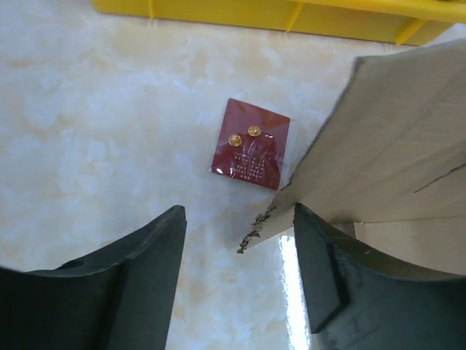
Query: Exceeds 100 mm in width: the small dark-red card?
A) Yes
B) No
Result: B
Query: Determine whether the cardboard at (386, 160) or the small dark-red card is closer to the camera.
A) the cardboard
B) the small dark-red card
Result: A
